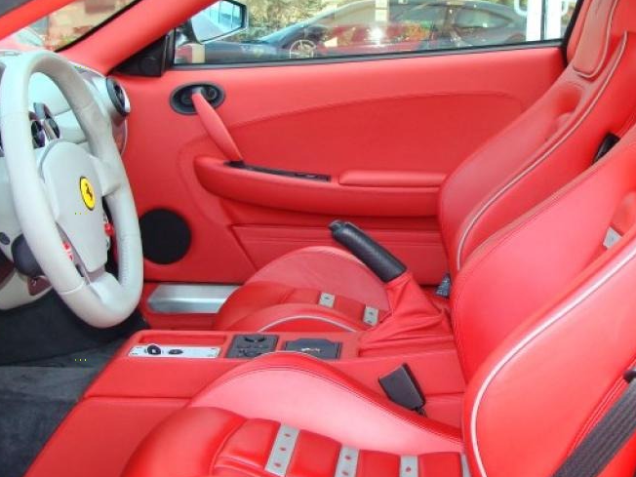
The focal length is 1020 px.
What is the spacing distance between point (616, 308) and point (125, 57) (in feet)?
6.09

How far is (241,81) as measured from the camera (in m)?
2.94

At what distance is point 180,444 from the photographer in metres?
1.58

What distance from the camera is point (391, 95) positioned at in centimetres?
289

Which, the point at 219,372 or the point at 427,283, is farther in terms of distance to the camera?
the point at 427,283

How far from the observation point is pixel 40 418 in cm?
205

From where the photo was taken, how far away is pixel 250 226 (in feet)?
9.95

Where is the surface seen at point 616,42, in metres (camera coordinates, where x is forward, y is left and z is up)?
(2.14, -0.64, 0.42)

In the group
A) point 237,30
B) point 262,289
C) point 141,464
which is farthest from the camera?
point 237,30

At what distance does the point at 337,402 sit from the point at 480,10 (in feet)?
5.42

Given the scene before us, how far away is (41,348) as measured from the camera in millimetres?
2522

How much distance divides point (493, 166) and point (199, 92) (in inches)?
38.0

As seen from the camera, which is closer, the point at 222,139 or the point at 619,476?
the point at 619,476

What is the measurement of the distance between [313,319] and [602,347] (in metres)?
1.10

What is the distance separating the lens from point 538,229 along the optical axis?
1689mm

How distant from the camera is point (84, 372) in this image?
2.15m

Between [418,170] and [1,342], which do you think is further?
[418,170]

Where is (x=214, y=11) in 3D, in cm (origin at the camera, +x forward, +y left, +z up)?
(286, 29, 63)

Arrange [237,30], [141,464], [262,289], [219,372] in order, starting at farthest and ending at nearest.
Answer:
1. [237,30]
2. [262,289]
3. [219,372]
4. [141,464]

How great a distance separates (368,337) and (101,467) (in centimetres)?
59

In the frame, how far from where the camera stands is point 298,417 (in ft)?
5.55

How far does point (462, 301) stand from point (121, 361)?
0.71 meters

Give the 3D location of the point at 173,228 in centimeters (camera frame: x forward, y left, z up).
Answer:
(302, 43, 3)
